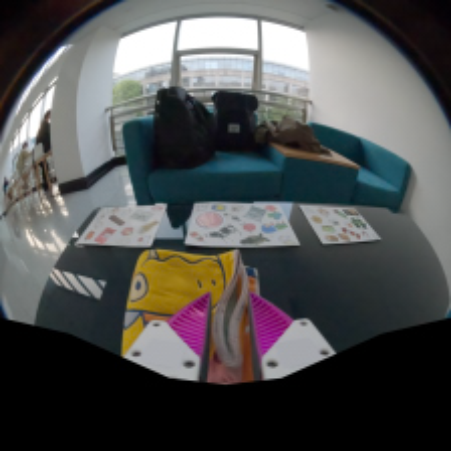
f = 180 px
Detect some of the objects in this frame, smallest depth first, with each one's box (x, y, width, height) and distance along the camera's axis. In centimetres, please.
white sticker sheet: [77, 203, 90, 45], 34.5 cm
white sticker sheet: [185, 201, 115, 47], 35.5 cm
white sticker sheet: [300, 205, 81, 39], 36.2 cm
black backpack: [155, 87, 60, 82], 62.7 cm
brown bag: [256, 115, 74, 40], 71.6 cm
teal sofa: [123, 117, 276, 90], 72.2 cm
black backpack: [211, 91, 47, 60], 93.1 cm

